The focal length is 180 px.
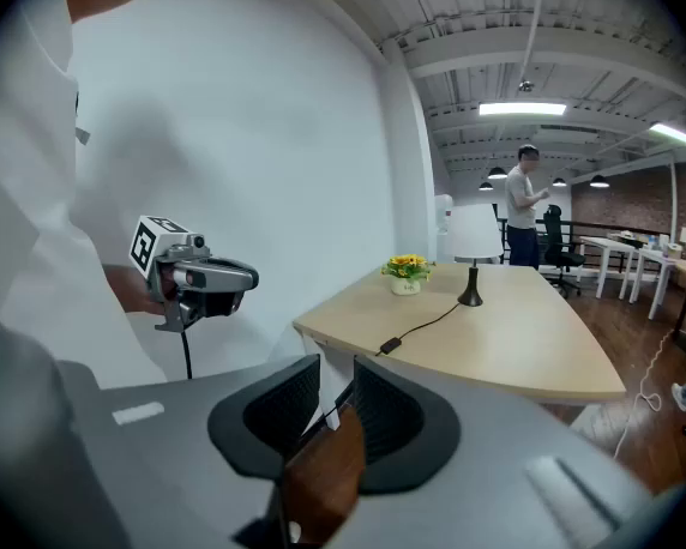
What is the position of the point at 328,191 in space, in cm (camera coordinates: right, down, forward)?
(-6.8, -38.1, 77.9)

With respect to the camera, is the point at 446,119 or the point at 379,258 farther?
the point at 446,119

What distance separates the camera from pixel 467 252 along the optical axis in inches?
20.12

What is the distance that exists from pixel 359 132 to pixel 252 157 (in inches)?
32.22

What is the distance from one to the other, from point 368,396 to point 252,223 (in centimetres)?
55.7

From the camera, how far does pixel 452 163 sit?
4628 mm

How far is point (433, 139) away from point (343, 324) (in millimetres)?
5394

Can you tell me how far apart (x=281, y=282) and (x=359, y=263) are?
53.0 centimetres

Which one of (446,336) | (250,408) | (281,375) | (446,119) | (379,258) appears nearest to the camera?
(250,408)

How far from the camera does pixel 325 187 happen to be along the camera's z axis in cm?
76.2

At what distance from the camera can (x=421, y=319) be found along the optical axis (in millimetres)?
558

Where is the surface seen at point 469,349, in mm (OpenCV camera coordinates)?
(317, 190, 384)

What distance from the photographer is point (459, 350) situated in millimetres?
388

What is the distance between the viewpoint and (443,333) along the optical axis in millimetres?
467

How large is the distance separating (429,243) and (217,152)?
1.59 m

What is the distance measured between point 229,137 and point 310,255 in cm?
49.9

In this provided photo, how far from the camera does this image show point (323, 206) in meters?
0.76

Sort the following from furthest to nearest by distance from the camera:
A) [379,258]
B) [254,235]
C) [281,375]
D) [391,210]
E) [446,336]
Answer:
[391,210] > [379,258] > [254,235] > [446,336] > [281,375]

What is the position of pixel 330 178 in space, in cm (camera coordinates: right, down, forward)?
(-5.9, -45.3, 78.5)

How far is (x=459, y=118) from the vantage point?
7.959ft

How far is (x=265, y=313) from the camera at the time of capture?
562 millimetres

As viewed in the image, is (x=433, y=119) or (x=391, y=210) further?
(x=433, y=119)
